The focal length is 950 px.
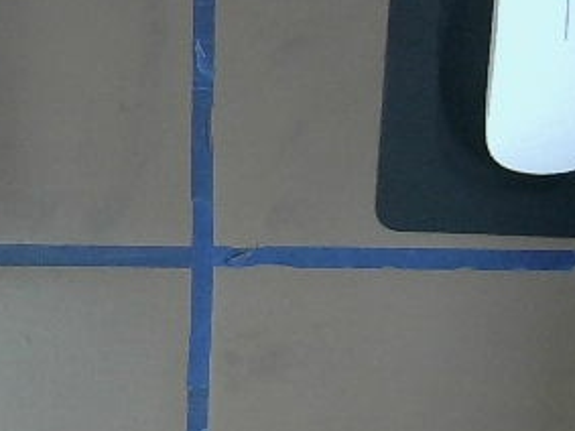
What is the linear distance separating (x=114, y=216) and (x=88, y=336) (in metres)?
0.058

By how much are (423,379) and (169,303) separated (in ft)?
0.411

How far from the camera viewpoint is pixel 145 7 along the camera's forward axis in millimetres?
428

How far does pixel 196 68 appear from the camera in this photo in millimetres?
432

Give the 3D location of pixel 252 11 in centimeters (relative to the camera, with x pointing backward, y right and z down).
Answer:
(-43.3, -1.6, -9.1)

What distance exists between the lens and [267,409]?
44.6 centimetres

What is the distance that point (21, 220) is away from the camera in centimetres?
42.7

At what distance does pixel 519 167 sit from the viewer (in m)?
0.435

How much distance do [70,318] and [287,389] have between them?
0.108 m

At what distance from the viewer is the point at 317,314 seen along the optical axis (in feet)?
1.463

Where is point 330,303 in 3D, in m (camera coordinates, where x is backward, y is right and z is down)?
(-0.446, 0.020, 0.041)

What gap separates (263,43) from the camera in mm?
435

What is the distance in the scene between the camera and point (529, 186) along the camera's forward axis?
45.3cm

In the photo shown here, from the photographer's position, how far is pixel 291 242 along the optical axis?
17.41 inches

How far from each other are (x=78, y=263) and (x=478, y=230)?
0.186 m

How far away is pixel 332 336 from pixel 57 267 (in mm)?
133

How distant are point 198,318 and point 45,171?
98 millimetres

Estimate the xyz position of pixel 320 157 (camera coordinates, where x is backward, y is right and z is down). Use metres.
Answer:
(-0.441, 0.014, -0.026)
